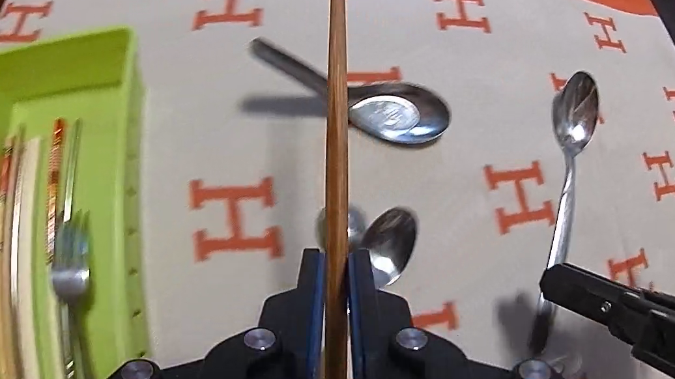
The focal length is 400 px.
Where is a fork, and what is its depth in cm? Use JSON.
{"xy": [70, 264], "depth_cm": 16.5}
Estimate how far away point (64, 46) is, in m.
0.187
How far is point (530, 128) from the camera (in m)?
0.259
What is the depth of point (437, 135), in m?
0.234
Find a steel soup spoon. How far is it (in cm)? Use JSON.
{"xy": [397, 117], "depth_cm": 23.7}
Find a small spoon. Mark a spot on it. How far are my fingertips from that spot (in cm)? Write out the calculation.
Where the fingertips would meet: pixel (337, 258), depth: about 13.1 cm
Small spoon: pixel (392, 244), depth: about 20.5 cm
Forward = object depth - fingertip depth = 20.5 - 13.1 = 7.4 cm
Right of the fingertips: about 2.9 cm
Down from the fingertips: about 1.2 cm
Straight-line distance = sqrt(forward^2 + right^2 + down^2) = sqrt(7.4^2 + 2.9^2 + 1.2^2) = 8.0 cm
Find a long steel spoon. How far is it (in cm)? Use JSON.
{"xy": [574, 124], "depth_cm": 25.1}
